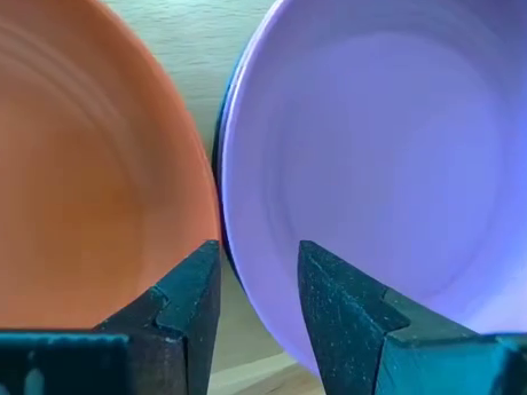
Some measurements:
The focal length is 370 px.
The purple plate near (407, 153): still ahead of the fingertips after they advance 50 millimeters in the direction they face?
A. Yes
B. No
A

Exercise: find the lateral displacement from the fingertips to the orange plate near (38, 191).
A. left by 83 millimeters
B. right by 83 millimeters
A

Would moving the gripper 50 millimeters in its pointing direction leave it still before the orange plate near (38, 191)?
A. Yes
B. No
B

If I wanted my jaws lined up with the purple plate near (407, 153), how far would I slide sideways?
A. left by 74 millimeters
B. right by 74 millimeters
B

